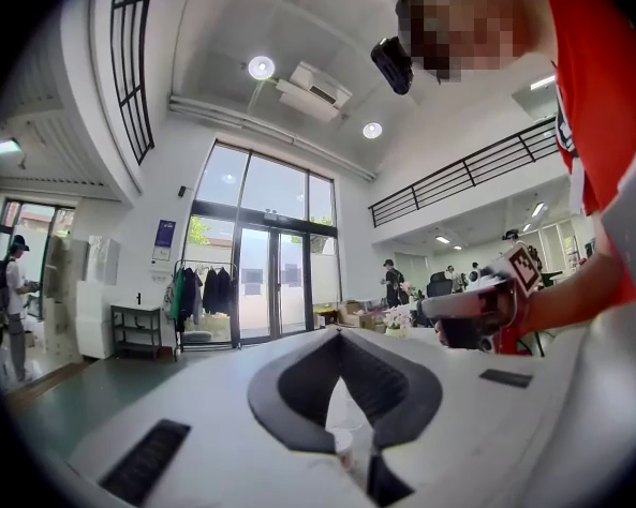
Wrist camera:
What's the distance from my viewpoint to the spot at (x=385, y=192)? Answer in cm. 428.2 cm
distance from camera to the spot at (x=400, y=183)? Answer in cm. 385.3 cm
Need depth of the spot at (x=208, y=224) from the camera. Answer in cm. 268.0 cm
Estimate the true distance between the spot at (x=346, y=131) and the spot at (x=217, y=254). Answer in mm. 4596 mm
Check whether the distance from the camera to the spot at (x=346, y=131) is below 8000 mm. Yes
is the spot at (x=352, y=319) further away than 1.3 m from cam Yes
